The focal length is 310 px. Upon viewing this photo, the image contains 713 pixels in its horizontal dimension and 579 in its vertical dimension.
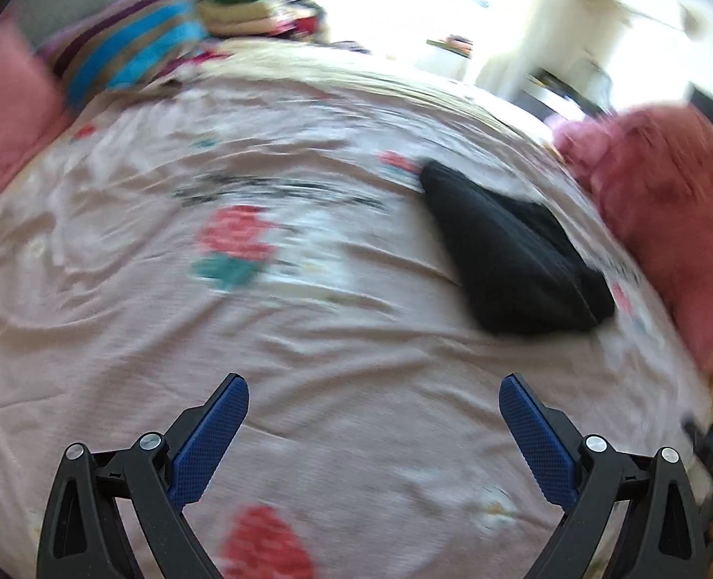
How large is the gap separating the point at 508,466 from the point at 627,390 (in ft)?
0.709

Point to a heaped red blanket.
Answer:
[683, 213]

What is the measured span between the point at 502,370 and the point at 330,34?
111.25 inches

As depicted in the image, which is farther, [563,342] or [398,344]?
[563,342]

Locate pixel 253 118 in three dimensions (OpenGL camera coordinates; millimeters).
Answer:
(-175, 285, -443)

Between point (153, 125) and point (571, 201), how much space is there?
0.823 meters

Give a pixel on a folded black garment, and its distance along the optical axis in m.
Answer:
(513, 263), 0.247 m

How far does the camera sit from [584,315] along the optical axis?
25.4cm

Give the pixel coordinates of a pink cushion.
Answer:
[6,134]

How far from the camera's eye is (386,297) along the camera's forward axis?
0.266m

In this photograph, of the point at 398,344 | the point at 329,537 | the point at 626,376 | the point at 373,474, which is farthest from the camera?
the point at 626,376

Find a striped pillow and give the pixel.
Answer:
(131, 59)

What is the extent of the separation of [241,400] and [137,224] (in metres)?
0.249

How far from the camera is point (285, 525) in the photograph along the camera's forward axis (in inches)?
5.05

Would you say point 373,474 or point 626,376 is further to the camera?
point 626,376

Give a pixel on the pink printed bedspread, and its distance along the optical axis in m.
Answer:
(321,326), 0.225 m

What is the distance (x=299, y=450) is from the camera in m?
0.160

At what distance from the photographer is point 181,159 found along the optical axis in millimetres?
320

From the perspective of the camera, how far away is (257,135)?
0.406 metres

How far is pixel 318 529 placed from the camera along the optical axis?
130 millimetres

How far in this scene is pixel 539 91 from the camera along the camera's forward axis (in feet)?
7.004

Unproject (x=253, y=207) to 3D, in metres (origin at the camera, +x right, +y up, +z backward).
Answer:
(-0.107, 0.085, -0.301)
